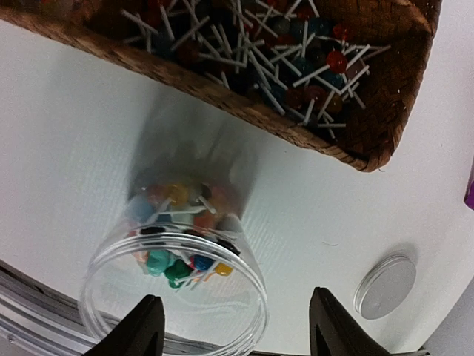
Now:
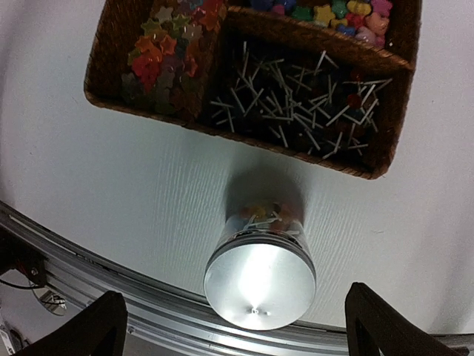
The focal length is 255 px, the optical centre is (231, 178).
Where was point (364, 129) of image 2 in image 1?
[342, 104]
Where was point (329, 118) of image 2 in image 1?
[299, 75]
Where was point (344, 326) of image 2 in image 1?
[273, 351]
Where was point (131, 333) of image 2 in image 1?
[12, 341]
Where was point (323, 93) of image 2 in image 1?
[293, 43]
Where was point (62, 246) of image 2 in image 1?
out of view
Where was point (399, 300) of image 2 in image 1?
hidden
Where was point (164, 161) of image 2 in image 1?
[49, 110]
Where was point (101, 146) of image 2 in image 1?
out of view
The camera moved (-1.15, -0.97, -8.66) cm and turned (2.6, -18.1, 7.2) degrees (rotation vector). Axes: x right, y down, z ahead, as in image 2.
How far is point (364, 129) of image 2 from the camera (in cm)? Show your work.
In image 1: (342, 104)
Lens distortion: too large to triangulate
Depth by eye ≈ 21.5 cm
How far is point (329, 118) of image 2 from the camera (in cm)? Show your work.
In image 1: (299, 75)
Lens distortion: too large to triangulate
Depth by eye ≈ 21.5 cm
